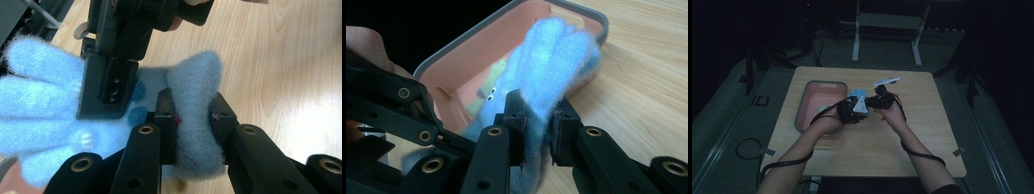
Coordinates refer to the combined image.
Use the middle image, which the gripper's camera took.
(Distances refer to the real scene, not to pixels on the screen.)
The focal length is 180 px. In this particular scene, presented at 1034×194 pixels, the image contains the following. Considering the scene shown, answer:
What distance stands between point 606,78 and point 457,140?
0.851 feet

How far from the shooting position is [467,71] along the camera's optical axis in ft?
1.152

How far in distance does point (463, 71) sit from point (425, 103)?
0.272 meters

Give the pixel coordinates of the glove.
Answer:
(555, 61)

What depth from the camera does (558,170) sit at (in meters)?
0.221

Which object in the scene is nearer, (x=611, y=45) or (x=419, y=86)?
(x=419, y=86)

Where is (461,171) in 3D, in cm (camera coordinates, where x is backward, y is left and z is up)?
(-6.0, 1.9, -2.6)

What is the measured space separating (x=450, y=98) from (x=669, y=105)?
1.152 feet

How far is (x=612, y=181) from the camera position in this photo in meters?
0.046

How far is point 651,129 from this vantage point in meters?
0.214

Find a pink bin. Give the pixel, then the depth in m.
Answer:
(479,52), 0.342 m

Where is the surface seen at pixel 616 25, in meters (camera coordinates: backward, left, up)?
(-0.331, -0.188, 0.135)

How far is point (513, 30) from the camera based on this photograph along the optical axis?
35.2 cm

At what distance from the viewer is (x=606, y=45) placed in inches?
12.22

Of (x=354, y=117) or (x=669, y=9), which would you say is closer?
(x=354, y=117)

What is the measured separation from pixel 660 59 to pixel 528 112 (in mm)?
281

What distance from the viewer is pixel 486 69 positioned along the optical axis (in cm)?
36.9

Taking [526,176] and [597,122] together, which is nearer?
[526,176]

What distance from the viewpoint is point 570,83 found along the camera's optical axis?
0.271 ft
